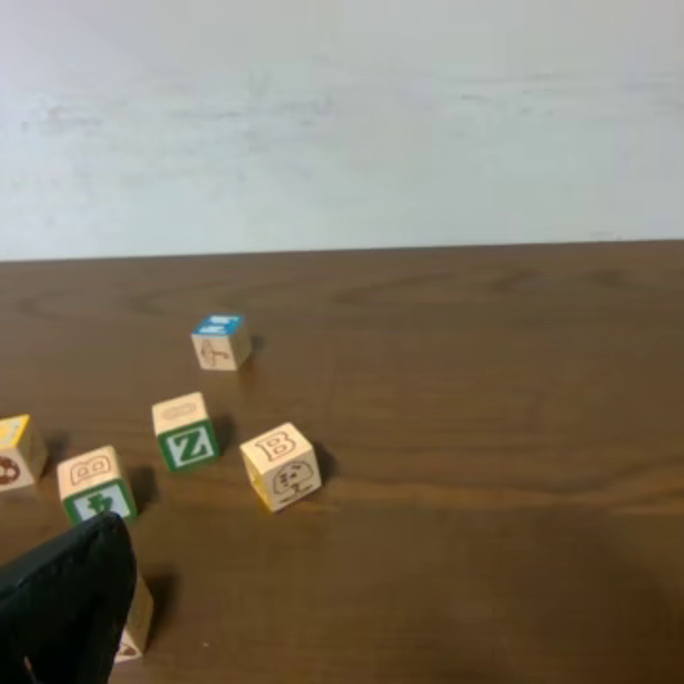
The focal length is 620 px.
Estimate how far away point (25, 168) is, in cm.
60.8
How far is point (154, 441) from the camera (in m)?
0.39
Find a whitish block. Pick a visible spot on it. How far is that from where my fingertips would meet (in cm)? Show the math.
Where the fingertips would meet: at (424, 565), depth ≈ 9.5 cm
Whitish block: at (282, 458), depth ≈ 31.9 cm
Forward = object depth − fingertip depth = 31.9 − 9.5 = 22.4 cm
Right of the fingertips ≈ -7.4 cm
Down from the fingertips ≈ 2.7 cm
Distance = √(forward² + right² + down²) = √(22.4² + (-7.4)² + 2.7²) = 23.7 cm
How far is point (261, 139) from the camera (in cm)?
56.9
